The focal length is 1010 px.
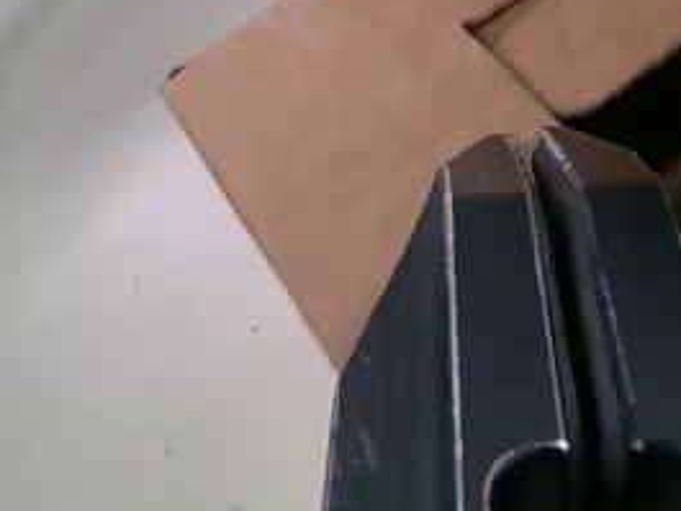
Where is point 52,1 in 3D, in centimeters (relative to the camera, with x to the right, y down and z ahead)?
(-7.4, -6.6, 26.1)

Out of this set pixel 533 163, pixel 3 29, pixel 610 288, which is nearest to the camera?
pixel 610 288

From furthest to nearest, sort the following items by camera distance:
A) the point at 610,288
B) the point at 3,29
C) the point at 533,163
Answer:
the point at 3,29 → the point at 533,163 → the point at 610,288

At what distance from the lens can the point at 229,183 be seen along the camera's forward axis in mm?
120

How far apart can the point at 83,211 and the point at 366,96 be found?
4.64 inches

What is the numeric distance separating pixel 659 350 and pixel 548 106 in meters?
0.056

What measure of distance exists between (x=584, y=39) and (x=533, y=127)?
1.4 cm

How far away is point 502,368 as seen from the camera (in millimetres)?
63

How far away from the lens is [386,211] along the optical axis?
11.2 cm

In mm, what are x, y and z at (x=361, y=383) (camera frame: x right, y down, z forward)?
(2, 9, 72)

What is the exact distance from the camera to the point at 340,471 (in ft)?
0.225

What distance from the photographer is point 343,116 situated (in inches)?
4.68

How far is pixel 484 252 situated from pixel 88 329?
148 millimetres

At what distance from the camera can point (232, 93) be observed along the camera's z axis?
0.410 ft

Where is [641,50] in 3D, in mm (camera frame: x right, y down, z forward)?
(35, -24, 113)

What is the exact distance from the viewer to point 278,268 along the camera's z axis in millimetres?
113

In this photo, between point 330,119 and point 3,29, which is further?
point 3,29

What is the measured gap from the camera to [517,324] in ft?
0.215

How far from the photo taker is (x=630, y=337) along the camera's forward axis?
0.210 feet

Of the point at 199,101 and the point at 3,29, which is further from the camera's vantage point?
the point at 3,29
